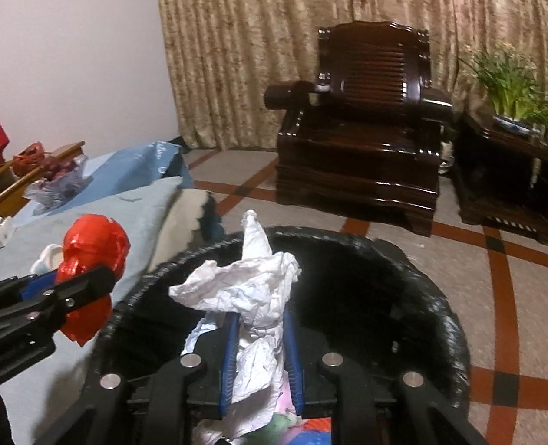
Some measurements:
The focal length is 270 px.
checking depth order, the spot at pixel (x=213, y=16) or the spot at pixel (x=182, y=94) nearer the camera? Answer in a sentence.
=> The spot at pixel (x=213, y=16) is nearer.
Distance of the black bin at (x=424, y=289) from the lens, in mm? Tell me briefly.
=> 218 mm from the camera.
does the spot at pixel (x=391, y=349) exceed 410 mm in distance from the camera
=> No
